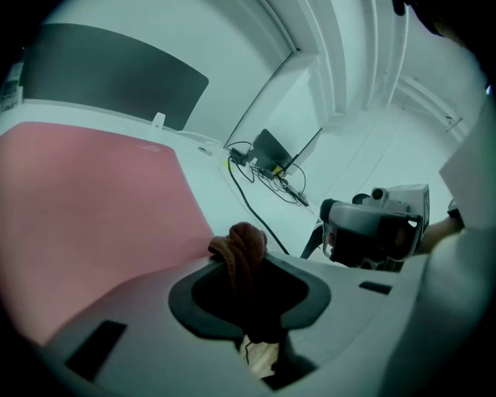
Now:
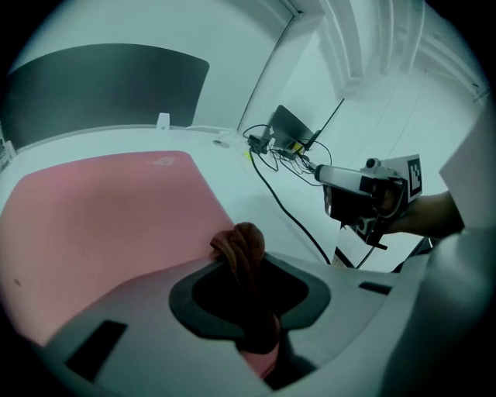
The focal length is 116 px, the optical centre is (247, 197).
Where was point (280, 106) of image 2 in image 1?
[264, 130]
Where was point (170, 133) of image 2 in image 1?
[162, 132]
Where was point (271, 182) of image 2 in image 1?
[246, 191]
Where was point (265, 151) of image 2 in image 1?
[244, 164]
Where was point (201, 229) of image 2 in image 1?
[168, 202]
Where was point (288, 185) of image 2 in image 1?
[261, 195]
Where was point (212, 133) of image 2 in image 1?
[199, 142]
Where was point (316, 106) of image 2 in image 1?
[299, 135]
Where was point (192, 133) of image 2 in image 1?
[181, 137]
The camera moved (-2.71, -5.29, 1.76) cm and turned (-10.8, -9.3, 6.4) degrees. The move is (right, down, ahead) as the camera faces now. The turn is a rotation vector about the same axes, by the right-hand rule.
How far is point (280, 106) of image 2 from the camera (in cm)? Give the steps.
In image 1: (264, 130)
Lens distortion: too large to triangulate
Depth ≈ 54.0 cm
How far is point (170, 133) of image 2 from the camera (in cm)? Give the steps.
In image 1: (162, 132)
Lens distortion: too large to triangulate
Depth ≈ 30.8 cm
